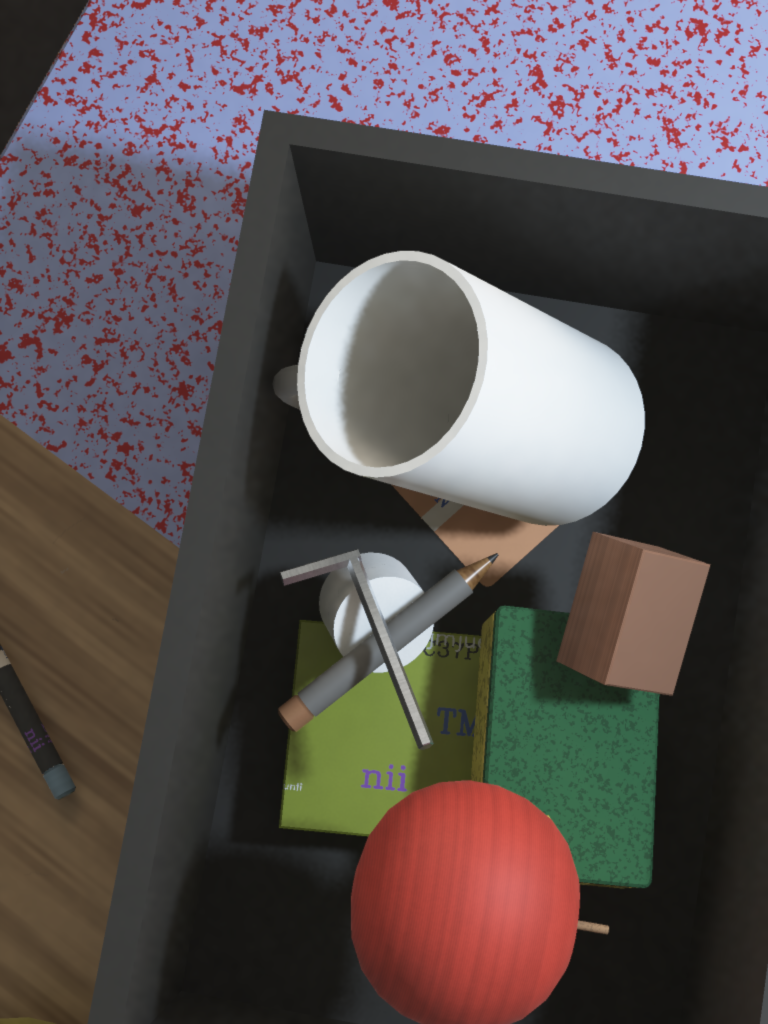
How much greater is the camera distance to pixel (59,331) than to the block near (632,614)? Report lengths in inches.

4.8 in.

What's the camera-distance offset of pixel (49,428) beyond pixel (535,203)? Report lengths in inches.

3.9 in.

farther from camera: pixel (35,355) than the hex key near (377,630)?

Yes.

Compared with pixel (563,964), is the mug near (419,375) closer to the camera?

No.

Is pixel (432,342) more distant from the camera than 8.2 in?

Yes.

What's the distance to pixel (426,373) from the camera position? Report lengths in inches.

20.6 in.

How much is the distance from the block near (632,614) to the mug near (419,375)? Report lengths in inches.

4.6 in.

